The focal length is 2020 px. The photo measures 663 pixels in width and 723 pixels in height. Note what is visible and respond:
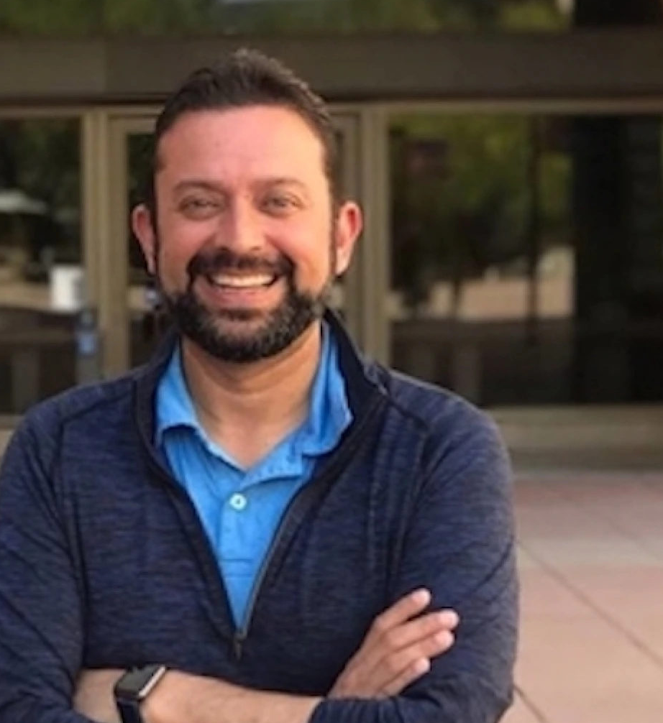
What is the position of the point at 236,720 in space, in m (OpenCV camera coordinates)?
(-0.11, 0.40, 2.22)

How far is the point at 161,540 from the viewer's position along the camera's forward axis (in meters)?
2.33

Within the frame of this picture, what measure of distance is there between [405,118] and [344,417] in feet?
45.7

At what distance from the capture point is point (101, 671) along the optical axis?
7.68 ft

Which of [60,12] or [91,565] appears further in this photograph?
[60,12]

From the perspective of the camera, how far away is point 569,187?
1626 cm

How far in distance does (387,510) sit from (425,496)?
5 cm

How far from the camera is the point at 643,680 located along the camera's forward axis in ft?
25.3

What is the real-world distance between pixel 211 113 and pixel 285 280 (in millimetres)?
210

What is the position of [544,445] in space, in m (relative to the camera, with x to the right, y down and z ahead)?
(1.72, 0.68, 16.29)

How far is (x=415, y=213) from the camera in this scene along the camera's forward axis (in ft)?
53.1

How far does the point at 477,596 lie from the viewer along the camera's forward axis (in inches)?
91.8

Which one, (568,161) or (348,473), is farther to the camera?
(568,161)

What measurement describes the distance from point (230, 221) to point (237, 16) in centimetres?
1403

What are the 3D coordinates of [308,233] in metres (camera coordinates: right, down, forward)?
(-0.03, -0.15, 2.34)

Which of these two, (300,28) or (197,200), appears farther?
(300,28)

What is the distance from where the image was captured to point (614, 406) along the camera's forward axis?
1645cm

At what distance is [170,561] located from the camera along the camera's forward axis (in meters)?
2.32

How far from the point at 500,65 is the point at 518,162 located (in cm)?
80

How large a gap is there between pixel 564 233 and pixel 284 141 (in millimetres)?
14079

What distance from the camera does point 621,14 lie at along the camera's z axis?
1616cm
